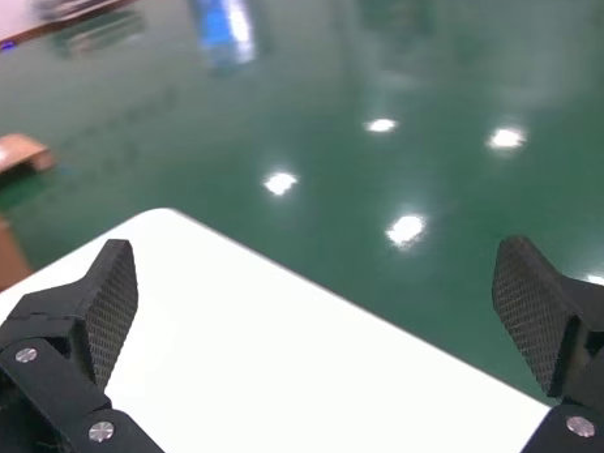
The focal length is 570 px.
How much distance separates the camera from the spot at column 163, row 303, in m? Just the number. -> 0.689
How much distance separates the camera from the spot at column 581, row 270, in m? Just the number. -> 1.535
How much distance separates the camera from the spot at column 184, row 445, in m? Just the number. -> 0.520
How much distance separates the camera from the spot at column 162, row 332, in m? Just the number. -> 0.649
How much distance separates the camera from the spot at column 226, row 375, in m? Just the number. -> 0.575
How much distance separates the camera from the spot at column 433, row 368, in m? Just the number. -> 0.518
